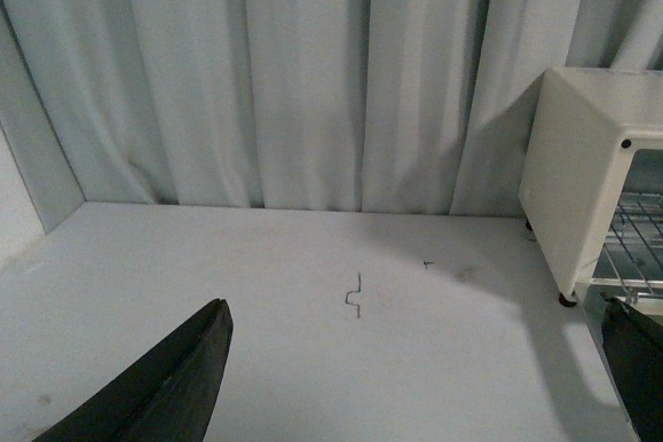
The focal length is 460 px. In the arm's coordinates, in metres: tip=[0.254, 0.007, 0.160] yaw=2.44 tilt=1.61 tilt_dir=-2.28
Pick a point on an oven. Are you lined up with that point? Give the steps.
Oven: at (594, 176)
Going straight down, the gripper lands: below the picture
Gap right in the picture: about 0.191 m
Gap up in the picture: about 0.271 m
Picture right, in the arm's axes = (cos(yaw), sin(yaw)) = (cos(2.44), sin(2.44)) = (-0.764, 0.645)
Picture up, in the arm's axes = (-sin(yaw), cos(yaw)) = (-0.645, -0.764)
Move = gap right * picture right + gap up * picture up = 0.191 * (-0.764, 0.645) + 0.271 * (-0.645, -0.764) = (-0.321, -0.084) m
Target = tip + move = (0.254, 0.007) + (-0.321, -0.084) = (-0.067, -0.077) m
Distance to move = sqrt((-0.321)^2 + (-0.084)^2) = 0.332 m
Lined up (within 0.02 m)? 0.332 >= 0.02, so no
